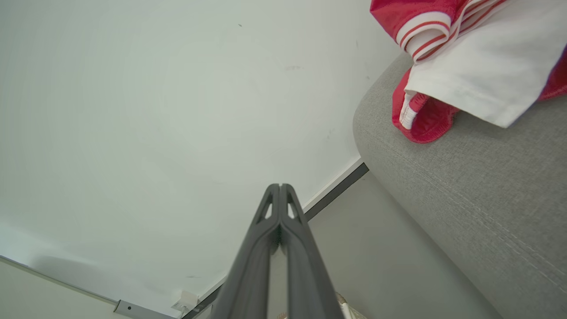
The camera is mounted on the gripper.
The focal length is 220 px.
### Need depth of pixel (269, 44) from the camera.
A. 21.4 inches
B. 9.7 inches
A

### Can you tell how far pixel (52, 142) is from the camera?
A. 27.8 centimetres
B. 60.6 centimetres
B

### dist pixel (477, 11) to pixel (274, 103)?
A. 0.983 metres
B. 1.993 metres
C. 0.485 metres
C

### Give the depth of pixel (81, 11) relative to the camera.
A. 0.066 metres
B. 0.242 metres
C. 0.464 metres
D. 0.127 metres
C

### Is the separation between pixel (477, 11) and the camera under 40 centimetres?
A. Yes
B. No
A

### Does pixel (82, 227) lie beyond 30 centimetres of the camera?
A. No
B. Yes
B

